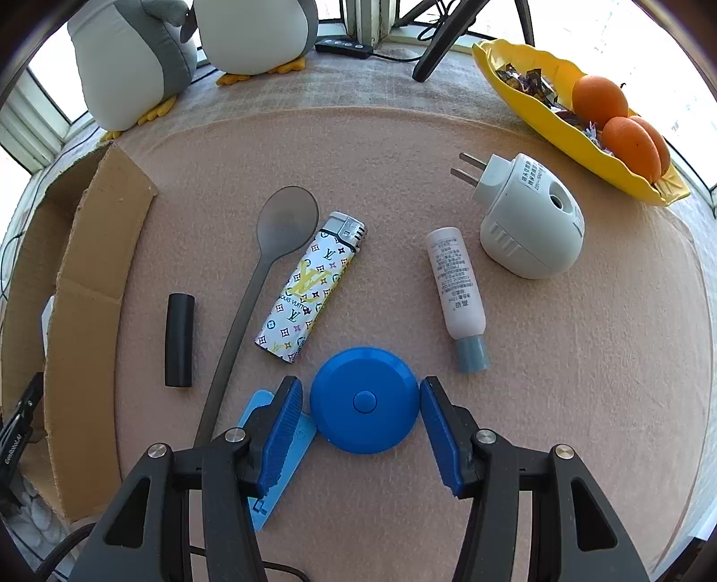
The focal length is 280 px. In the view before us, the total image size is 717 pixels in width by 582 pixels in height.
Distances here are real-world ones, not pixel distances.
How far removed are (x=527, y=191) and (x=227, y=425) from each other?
187 mm

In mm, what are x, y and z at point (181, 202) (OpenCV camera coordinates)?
(-131, -80, 161)

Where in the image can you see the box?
[90,291]

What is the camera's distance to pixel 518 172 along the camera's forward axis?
0.329 ft

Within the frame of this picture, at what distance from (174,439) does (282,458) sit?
97 mm

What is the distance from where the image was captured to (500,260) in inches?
5.43

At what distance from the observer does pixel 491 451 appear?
0.07m

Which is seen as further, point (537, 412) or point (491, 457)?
point (537, 412)

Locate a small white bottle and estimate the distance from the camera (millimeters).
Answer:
(457, 291), 121 millimeters

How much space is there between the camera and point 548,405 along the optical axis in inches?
4.88

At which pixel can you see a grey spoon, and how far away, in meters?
(265, 264), 0.139 meters

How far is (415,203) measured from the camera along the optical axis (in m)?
0.15

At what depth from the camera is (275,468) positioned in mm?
74

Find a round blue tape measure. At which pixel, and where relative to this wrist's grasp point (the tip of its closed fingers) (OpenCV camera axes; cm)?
[364, 399], offset (0.1, 0.2, -1.3)

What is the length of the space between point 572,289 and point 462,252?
0.293 feet

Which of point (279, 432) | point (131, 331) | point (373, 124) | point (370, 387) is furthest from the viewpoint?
point (373, 124)

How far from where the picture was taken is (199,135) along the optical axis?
17.9 centimetres

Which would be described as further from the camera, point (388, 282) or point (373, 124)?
point (373, 124)

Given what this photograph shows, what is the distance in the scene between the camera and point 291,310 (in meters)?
0.13

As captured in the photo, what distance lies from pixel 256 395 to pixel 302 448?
35 millimetres

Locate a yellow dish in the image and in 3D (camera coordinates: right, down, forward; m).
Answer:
[551,120], at (0.131, -0.130, 0.121)

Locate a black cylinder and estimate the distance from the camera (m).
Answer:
[179,340], 0.125 m

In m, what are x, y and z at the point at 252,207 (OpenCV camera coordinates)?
(-0.068, -0.065, 0.156)
